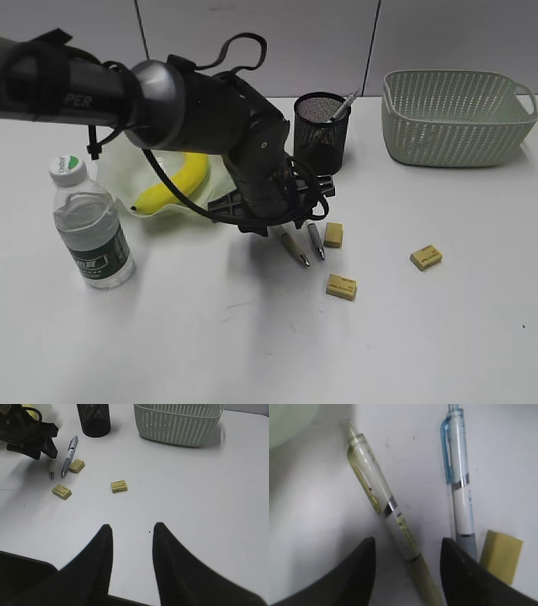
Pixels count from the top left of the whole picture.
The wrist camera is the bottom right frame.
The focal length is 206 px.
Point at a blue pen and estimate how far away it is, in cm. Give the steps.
Pixel: (459, 494)
Edge pixels: (446, 483), (469, 481)
Apparent span = sqrt((469 - 446)^2 + (483 - 481)^2) = 23 px
Real span ≈ 1.8 cm
Depth = focal length * real span / apparent span = 206 * 1.8 / 23 = 16.1 cm
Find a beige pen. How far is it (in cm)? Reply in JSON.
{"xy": [391, 518], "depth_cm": 13.7}
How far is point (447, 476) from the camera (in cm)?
14.7
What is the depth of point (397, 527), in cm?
13.7
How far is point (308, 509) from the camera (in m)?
0.130
